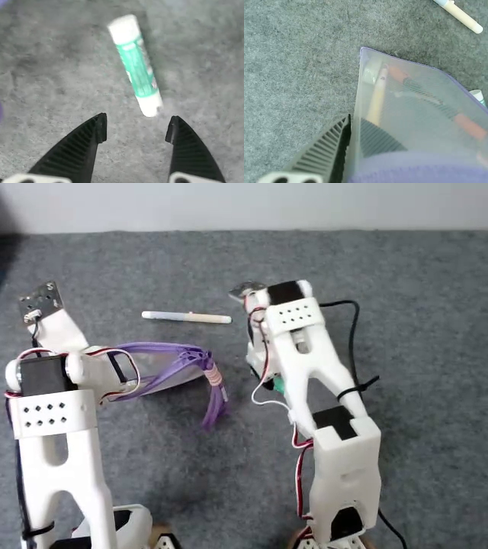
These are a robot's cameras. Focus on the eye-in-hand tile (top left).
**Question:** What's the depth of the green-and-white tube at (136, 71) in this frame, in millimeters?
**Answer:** 145 mm

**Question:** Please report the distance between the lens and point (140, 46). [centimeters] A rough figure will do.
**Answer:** 14 cm

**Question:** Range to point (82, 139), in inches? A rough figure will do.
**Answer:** 4 in

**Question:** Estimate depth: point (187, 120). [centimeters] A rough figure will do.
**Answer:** 18 cm

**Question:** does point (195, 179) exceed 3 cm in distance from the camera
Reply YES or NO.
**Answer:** YES

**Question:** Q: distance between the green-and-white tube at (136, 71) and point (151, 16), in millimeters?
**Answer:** 41 mm

